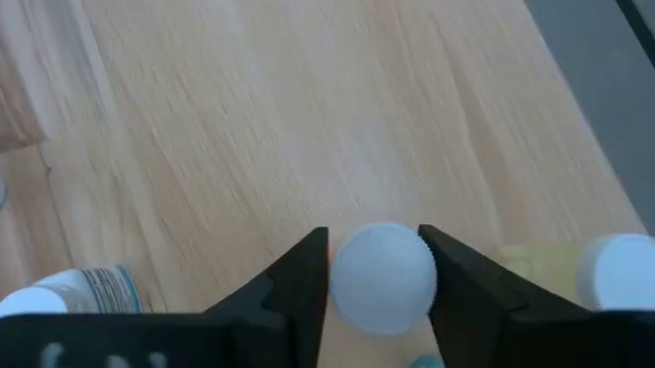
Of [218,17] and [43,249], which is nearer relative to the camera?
[218,17]

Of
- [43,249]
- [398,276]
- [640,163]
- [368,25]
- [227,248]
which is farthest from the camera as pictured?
[640,163]

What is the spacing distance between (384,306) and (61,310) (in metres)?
0.191

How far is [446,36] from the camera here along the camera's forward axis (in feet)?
0.533

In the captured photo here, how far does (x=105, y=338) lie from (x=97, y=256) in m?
0.286

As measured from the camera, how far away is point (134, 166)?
0.287m

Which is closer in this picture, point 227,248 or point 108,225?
point 227,248

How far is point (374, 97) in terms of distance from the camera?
155 mm

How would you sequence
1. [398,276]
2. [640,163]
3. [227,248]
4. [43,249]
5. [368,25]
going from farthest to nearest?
[640,163]
[43,249]
[368,25]
[227,248]
[398,276]

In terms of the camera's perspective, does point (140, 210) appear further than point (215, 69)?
Yes

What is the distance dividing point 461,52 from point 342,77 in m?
0.058

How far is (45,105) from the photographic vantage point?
290mm

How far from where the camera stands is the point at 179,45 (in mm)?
152

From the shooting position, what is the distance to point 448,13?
0.540ft

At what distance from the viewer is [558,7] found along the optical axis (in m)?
1.208

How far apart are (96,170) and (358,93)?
238 mm

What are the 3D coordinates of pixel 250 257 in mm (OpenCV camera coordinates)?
(-30, 29, 139)

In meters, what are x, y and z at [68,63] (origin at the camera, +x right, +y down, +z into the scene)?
(-0.216, -0.100, 0.297)

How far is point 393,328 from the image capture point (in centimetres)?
8.3

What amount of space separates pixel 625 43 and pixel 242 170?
5.243ft

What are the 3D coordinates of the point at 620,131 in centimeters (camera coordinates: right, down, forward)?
(98.2, -17.7, 113.9)

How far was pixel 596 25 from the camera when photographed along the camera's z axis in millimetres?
1206

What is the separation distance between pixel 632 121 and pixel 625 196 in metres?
1.356
